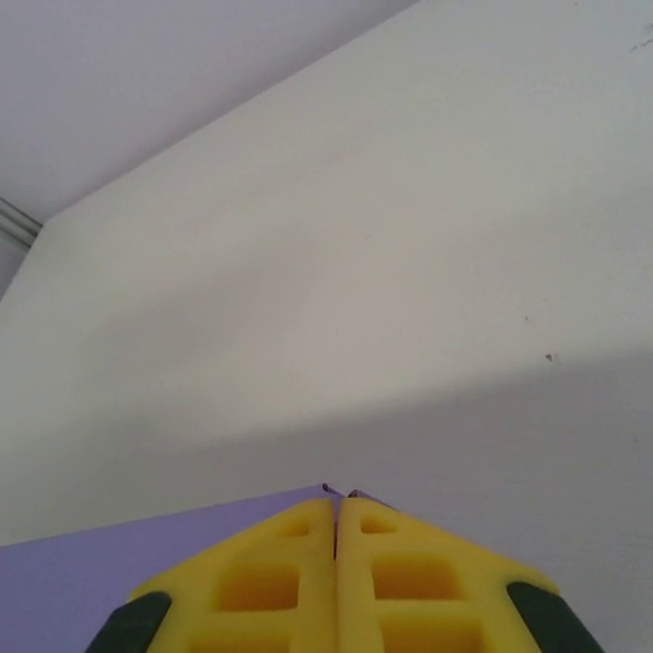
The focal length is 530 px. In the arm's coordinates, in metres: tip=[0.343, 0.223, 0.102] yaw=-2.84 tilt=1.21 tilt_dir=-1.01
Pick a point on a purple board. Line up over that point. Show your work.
Purple board: pixel (42, 595)
Going straight down, the gripper lands at: (513, 613)
Error right in the picture ~ -0.091 m
Error up in the picture ~ -0.001 m
Picture right, in the arm's axes = (cos(yaw), sin(yaw)) = (cos(-2.84), sin(-2.84)) = (-0.955, -0.297)
Picture up, in the arm's axes = (-sin(yaw), cos(yaw)) = (0.297, -0.955)
Move = error right * picture right + error up * picture up = -0.091 * (-0.955, -0.297) + (-0.001) * (0.297, -0.955) = (0.087, 0.028) m
Goal = tip + move = (0.343, 0.223) + (0.087, 0.028) = (0.430, 0.251) m
Distance to move = sqrt(0.087**2 + 0.028**2) = 0.091 m
Lined up already (within 0.02 m)? 0.091 >= 0.02, so no
